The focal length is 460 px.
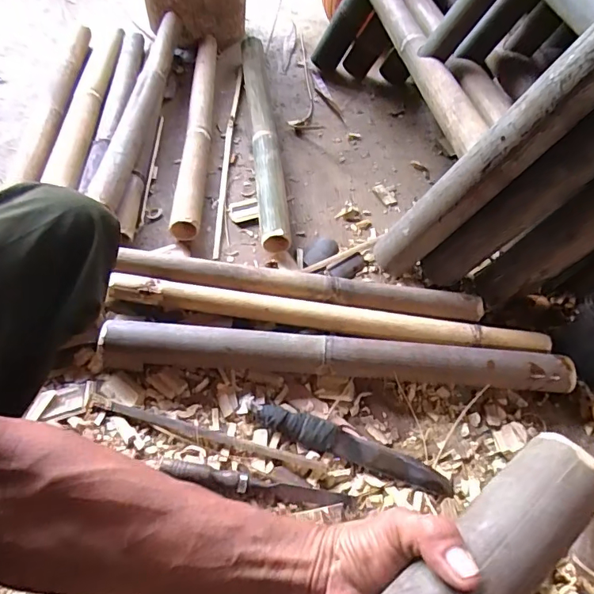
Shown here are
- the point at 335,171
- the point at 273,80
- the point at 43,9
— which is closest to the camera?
the point at 335,171

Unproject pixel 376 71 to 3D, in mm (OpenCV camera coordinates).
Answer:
(195, -549, 1077)

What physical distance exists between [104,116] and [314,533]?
84.9 centimetres

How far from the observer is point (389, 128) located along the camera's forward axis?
39.78 inches

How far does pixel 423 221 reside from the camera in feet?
2.267

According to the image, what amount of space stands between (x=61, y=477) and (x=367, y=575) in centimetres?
20.1

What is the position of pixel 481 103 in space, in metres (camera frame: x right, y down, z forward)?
(0.284, -0.299, 0.684)

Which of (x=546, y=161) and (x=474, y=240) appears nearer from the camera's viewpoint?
(x=546, y=161)

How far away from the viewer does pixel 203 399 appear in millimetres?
655

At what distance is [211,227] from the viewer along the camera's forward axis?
2.687 feet

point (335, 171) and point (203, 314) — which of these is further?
point (335, 171)

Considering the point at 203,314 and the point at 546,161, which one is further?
the point at 203,314

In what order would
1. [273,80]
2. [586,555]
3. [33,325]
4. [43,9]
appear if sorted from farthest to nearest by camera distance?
[43,9], [273,80], [586,555], [33,325]

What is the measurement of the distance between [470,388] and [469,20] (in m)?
0.579

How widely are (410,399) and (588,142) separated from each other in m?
0.411

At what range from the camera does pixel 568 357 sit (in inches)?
26.41

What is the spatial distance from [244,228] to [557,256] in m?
0.501

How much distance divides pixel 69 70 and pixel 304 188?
608mm

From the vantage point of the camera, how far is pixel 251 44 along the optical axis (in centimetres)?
105.4

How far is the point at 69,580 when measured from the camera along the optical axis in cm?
30.9

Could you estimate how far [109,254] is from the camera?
46.6 cm

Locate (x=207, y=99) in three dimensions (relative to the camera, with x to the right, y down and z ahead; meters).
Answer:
(-0.196, -0.432, 0.976)

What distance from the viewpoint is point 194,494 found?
1.103ft
